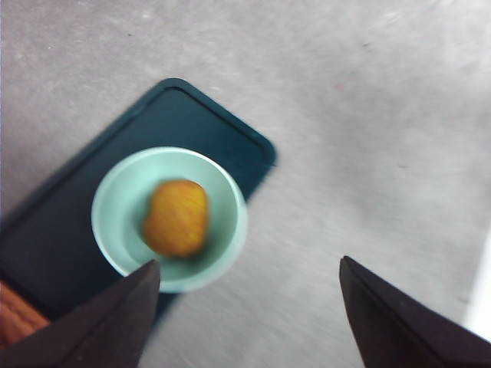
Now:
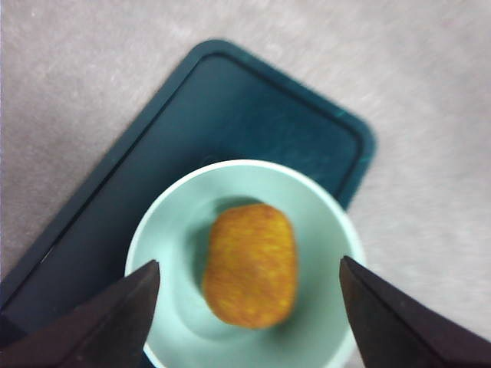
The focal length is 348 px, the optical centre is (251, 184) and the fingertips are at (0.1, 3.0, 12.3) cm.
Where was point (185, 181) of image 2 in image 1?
[139, 158]
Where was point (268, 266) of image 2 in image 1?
[186, 214]
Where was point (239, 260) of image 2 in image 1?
[168, 209]
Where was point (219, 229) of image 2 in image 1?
[158, 192]
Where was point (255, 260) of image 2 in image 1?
[178, 209]
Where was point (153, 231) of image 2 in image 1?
[114, 190]
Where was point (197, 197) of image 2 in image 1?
[148, 172]
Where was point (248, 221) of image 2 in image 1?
[178, 188]
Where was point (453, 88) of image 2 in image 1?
[337, 128]
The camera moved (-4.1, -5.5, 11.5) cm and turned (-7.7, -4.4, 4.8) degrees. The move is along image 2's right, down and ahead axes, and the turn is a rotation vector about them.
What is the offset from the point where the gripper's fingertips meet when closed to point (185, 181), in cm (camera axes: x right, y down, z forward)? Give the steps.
Same point in image 1: (139, 158)
Lens distortion: small
Corrected for the turn = (139, 158) rotated by (7.7, 4.4, -4.8) degrees = (162, 120)
Disparity in y = 120 - 181 = -61 px
Pixels from centre = 120 - 184 = -64 px
Depth = (focal length · move down - pixels from centre · move ahead) / disparity = (348 · (-5.5) - (-64) · 11.5) / (-61) = (-1914 - (-736)) / (-61) = -1178 / (-61) = 19.3 cm
Right of the camera = (x - centre x) · depth / focal length = (185 - 251) · 19.3 / 348 = -3.7 cm
Down from the camera = (y - centre y) · depth / focal length = (181 - 184) · 19.3 / 348 = -0.2 cm
Offset = (right, down, depth) - fingertips = (-3.7, -0.2, 19.3) - (0.1, 3.0, 12.3) = (-3.8, -3.2, 7.0) cm
Between the fingers? no
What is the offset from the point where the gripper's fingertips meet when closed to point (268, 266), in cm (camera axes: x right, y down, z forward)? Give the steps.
Same point in image 1: (186, 214)
Lens distortion: small
Corrected for the turn = (186, 214) rotated by (7.7, 4.4, -4.8) degrees = (214, 171)
Disparity in y = 171 - 266 = -95 px
Pixels from centre = 171 - 184 = -13 px
Depth = (focal length · move down - pixels from centre · move ahead) / disparity = (348 · (-5.5) - (-13) · 11.5) / (-95) = (-1914 - (-149.5)) / (-95) = -1764.5 / (-95) = 18.6 cm
Right of the camera = (x - centre x) · depth / focal length = (268 - 251) · 18.6 / 348 = 0.9 cm
Down from the camera = (y - centre y) · depth / focal length = (266 - 184) · 18.6 / 348 = 4.4 cm
Offset = (right, down, depth) - fingertips = (0.9, 4.4, 18.6) - (0.1, 3.0, 12.3) = (0.8, 1.4, 6.3) cm
Between the fingers? no
